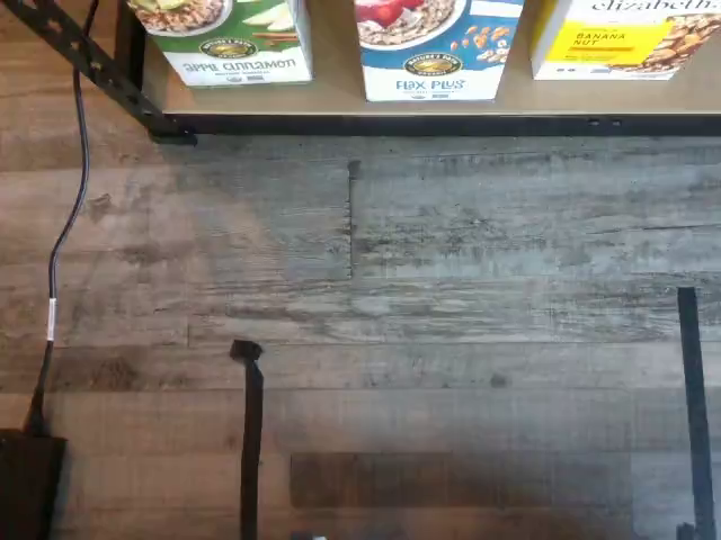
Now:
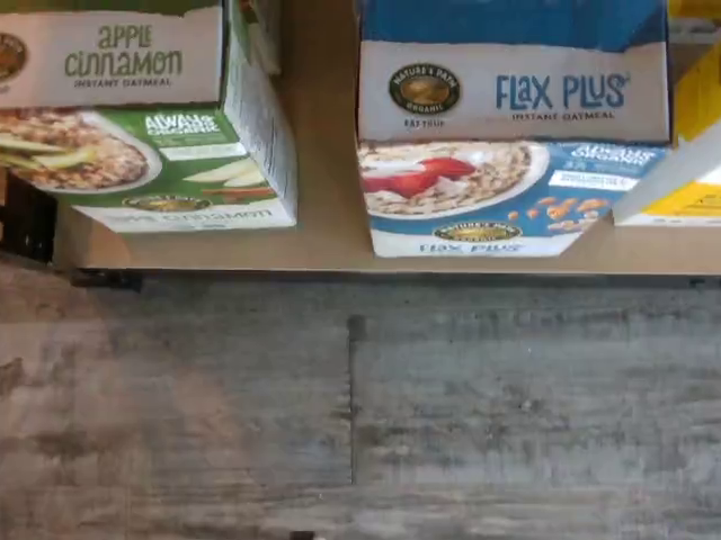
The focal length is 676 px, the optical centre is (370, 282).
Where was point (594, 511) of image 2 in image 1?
[523, 294]
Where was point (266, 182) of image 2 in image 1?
[294, 28]
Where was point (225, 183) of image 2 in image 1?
[268, 27]
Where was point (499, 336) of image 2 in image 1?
[458, 174]
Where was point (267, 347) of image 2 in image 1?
[289, 184]
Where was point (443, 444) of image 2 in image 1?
[416, 251]
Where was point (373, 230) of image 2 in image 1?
[364, 66]
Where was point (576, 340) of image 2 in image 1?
[513, 176]
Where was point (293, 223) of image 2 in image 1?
[310, 78]
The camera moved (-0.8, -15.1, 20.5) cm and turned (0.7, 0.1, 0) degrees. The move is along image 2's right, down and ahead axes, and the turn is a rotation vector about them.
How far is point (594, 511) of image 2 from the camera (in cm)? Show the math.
Same point in image 1: (523, 294)
Lens distortion: small
Without the rotation = (523, 294) rotated by (-0.7, -0.1, 0) degrees = (522, 302)
Disparity in y = 302 − 511 = -209 px
Pixels from centre = 302 − 282 = 20 px
Depth = (focal length × move down − pixels from centre × move ahead) / disparity = (676 × (-15.1) − 20 × 20.5) / (-209) = (-10207.6 − 410) / (-209) = -10617.6 / (-209) = 50.8 cm
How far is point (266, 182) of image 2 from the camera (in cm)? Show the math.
Same point in image 1: (294, 28)
Lens distortion: small
Without the rotation = (294, 28) rotated by (-0.7, -0.1, 0) degrees = (293, 37)
Disparity in y = 37 − 182 = -145 px
Pixels from centre = 37 − 282 = -245 px
Depth = (focal length × move down − pixels from centre × move ahead) / disparity = (676 × (-15.1) − (-245) × 20.5) / (-145) = (-10207.6 − (-5022.5)) / (-145) = -5185.1 / (-145) = 35.8 cm
